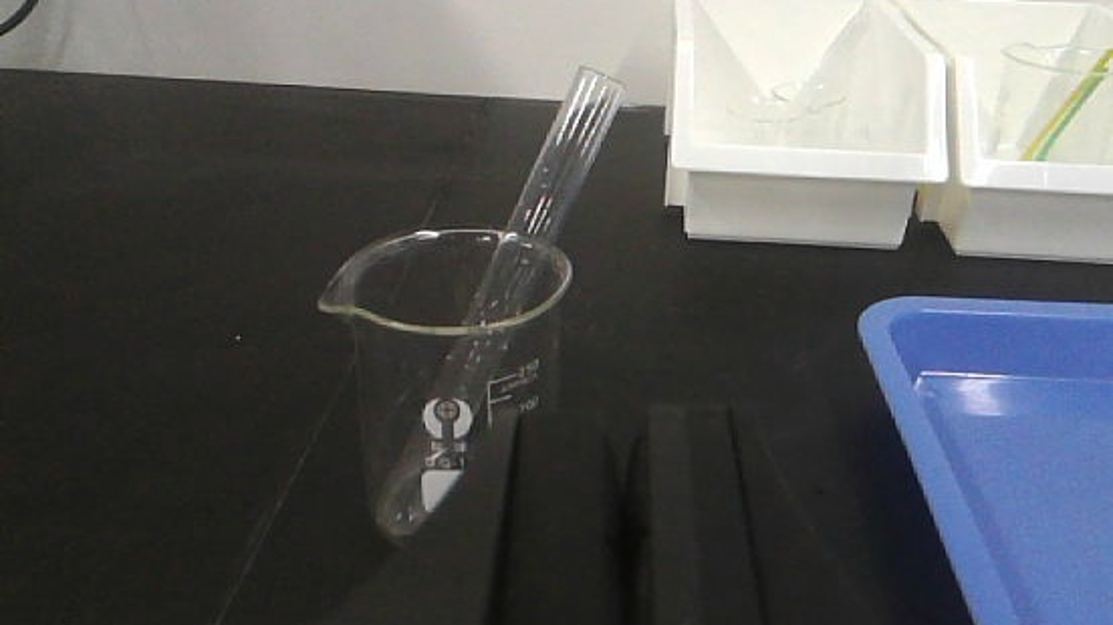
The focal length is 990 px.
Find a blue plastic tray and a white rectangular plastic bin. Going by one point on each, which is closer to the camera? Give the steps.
Blue plastic tray: pixel (1099, 448), depth: about 42.0 cm
White rectangular plastic bin: pixel (831, 176), depth: about 55.0 cm
Depths: 42.0 < 55.0
Answer: blue plastic tray
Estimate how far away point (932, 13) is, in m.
0.731
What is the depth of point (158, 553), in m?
0.348
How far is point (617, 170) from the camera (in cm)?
69.6
